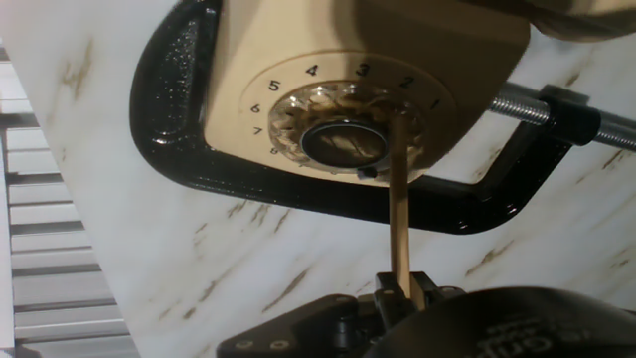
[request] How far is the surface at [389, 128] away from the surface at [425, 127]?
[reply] Looks like 17 millimeters.
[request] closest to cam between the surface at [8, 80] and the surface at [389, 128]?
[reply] The nearer one is the surface at [389, 128].
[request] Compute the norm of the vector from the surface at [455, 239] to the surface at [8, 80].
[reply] roughly 356 millimeters
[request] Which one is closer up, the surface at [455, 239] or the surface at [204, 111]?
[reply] The surface at [204, 111], it seems.
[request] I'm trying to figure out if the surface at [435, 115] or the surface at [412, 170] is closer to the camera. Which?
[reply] Closer: the surface at [435, 115]
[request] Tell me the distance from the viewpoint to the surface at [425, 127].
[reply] It's about 208 millimeters away.
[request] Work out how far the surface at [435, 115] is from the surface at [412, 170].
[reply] ~43 millimeters
